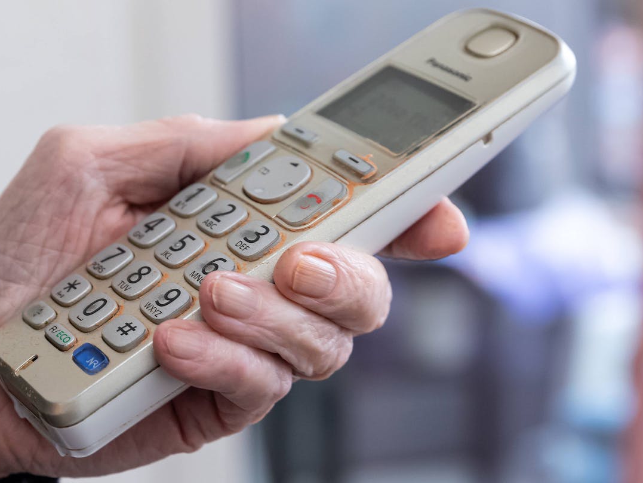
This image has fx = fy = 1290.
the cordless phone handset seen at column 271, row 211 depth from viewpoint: 30.5 cm
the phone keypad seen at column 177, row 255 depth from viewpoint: 30.3 cm
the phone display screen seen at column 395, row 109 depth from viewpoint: 32.2 cm
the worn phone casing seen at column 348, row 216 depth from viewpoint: 29.9 cm
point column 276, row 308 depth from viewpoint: 29.0 cm
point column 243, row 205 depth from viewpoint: 31.0 cm
